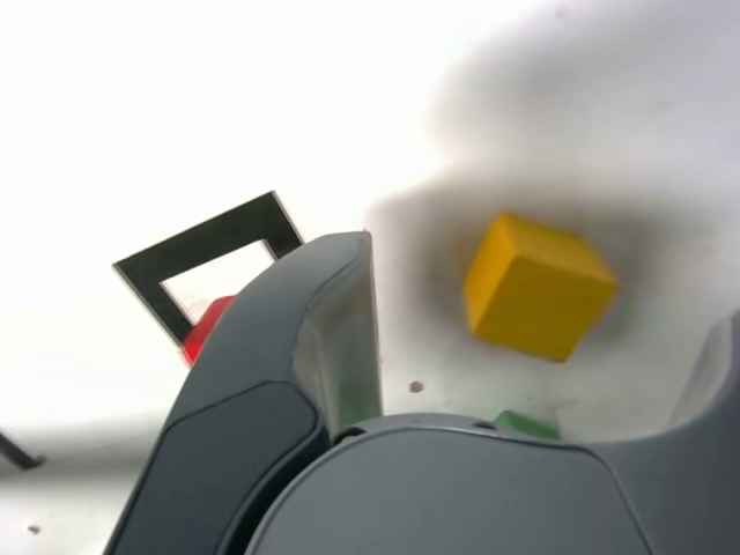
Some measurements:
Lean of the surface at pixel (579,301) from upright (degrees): 88°
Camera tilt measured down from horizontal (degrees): 59°
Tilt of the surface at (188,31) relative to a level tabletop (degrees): 0°
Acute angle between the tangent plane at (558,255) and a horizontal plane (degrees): 89°
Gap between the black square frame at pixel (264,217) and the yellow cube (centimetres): 7.5 cm
